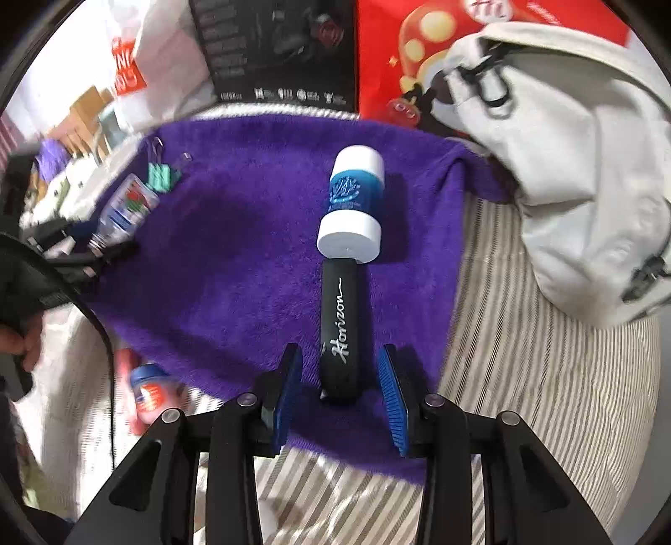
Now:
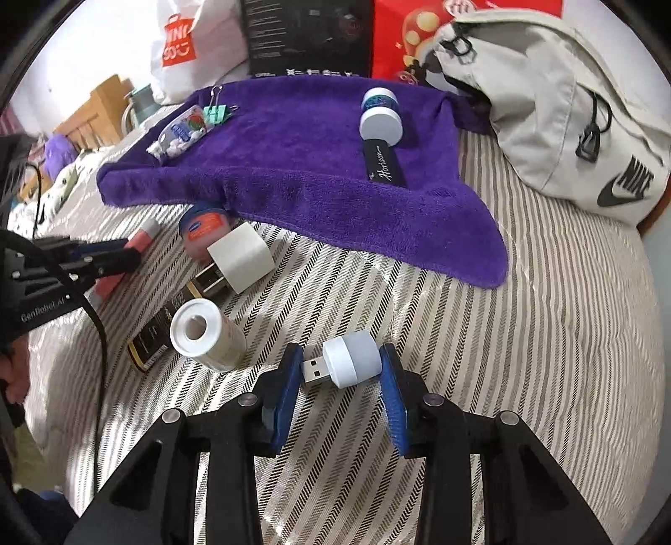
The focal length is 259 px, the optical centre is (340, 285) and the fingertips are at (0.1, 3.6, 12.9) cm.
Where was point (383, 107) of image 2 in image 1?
[351, 212]
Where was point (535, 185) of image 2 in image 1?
[557, 303]
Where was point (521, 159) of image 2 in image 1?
[546, 272]
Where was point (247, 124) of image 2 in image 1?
[193, 196]
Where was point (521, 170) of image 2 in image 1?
[544, 281]
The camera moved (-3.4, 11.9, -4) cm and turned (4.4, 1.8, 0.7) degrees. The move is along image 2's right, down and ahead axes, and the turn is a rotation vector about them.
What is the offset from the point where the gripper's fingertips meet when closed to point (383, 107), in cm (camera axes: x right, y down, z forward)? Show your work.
In image 1: (351, 212)
Lens distortion: too large to triangulate
Depth by eye ≈ 17.6 cm
Right of the camera ≈ 3.6 cm
Down from the camera ≈ -14.8 cm
From the fingertips = (right, down, depth) - fingertips = (3.6, -14.8, 17.6) - (0.1, 3.6, 12.9) = (3.5, -18.4, 4.7) cm
Between the fingers? no
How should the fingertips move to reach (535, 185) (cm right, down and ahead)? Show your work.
In image 1: (557, 303)
Lens distortion: too large to triangulate
Depth by eye ≈ 18.4 cm
Right of the camera ≈ 19.0 cm
Down from the camera ≈ -9.7 cm
From the fingertips = (right, down, depth) - fingertips = (19.0, -9.7, 18.4) - (0.1, 3.6, 12.9) = (18.9, -13.3, 5.5) cm
Between the fingers? no
